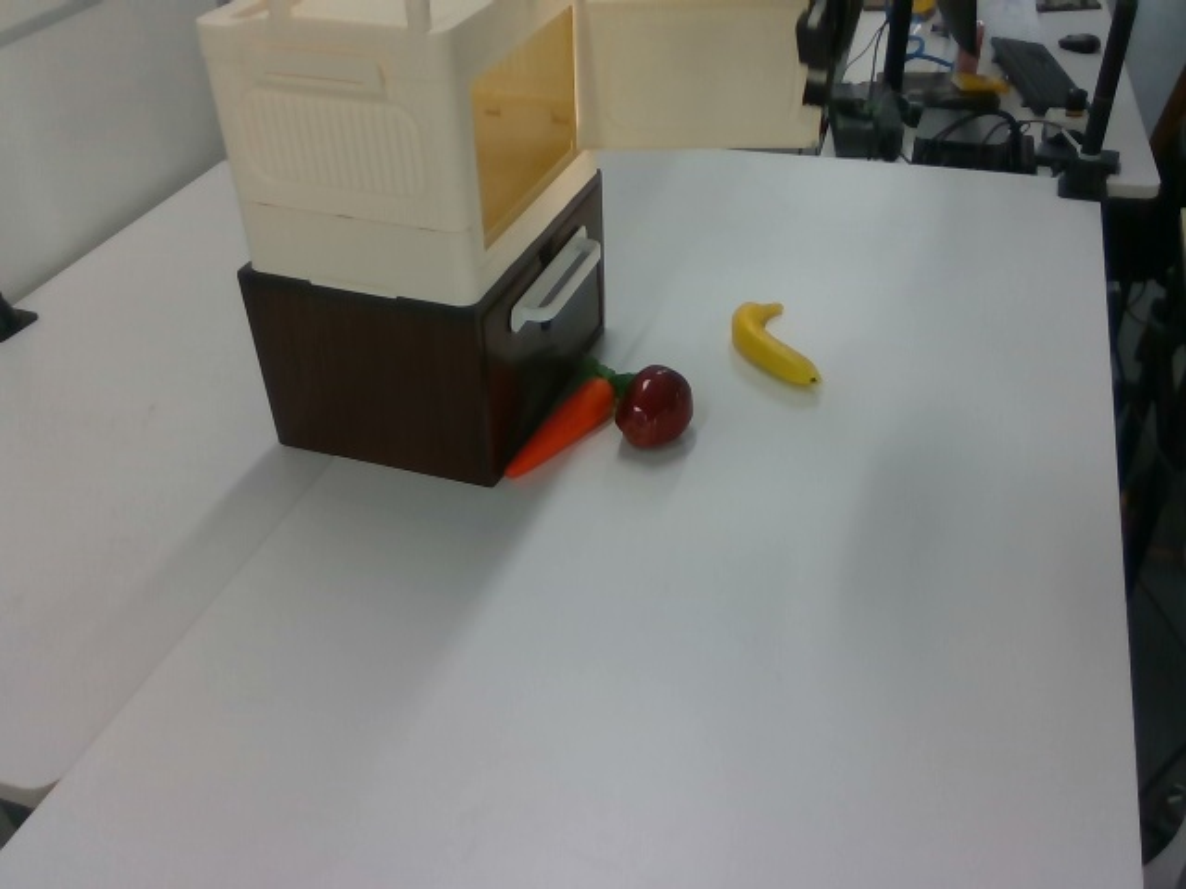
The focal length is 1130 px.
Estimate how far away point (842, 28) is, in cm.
99.4
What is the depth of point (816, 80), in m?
1.034
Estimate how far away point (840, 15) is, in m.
0.987
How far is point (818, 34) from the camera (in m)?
0.962
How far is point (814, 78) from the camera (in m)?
1.035
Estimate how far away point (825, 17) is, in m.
0.983
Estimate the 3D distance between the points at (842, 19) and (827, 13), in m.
0.022
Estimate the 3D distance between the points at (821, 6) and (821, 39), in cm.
2.8
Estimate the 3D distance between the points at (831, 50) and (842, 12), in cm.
3.6
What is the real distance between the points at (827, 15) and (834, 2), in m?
0.014
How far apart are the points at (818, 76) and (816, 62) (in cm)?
3.1
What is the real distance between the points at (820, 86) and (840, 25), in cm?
5.9
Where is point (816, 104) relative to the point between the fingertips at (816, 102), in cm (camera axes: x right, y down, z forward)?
-0.1, 0.4, -0.7
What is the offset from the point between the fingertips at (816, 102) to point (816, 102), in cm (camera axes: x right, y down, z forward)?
-0.3, 0.4, -1.3
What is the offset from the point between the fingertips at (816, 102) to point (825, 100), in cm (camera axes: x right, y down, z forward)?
0.6, 0.2, -1.3
